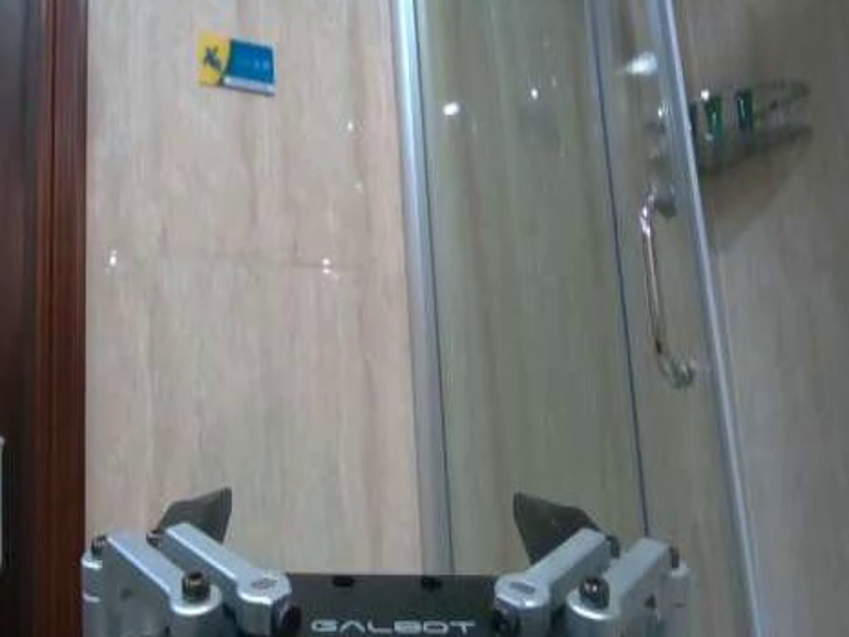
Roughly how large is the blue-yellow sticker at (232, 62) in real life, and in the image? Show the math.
Physical size ≈ 11.7 cm
Opposite edges: (197, 57), (275, 69)
Size in pixels = √((275 − 197)² + (69 − 57)²) = 79 px
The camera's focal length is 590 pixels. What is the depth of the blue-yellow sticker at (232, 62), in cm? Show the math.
Depth = focal length × physical size ÷ size in pixels = 590 × 11.7 ÷ 79 = 87.4 cm
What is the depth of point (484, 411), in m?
0.856
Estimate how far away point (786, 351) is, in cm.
121.6
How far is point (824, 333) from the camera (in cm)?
115.4
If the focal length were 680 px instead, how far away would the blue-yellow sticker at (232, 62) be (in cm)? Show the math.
Depth = focal length × physical size ÷ size in pixels = 680 × 11.7 ÷ 79 = 100.7 cm
